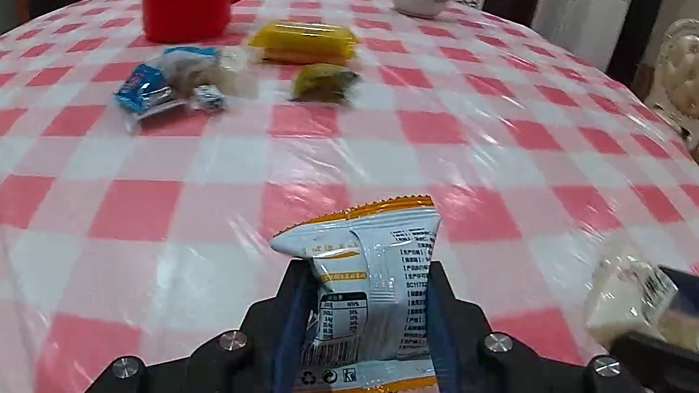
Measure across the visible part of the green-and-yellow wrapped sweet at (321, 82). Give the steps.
Actual size ≈ 5.8 cm
Edges: (292, 81), (353, 84)
Size in pixels = sqrt((353 - 292)^2 + (84 - 81)^2) = 61 px
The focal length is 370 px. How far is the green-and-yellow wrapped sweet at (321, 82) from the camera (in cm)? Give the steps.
Distance from the camera = focal length * actual size / size in pixels = 370 * 5.8 / 61 = 35.2 cm
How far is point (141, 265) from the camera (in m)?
0.174
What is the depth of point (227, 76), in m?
0.322
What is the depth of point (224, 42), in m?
0.449
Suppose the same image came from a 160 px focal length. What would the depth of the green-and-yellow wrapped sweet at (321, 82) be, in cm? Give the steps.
Distance from the camera = focal length * actual size / size in pixels = 160 * 5.8 / 61 = 15.2 cm
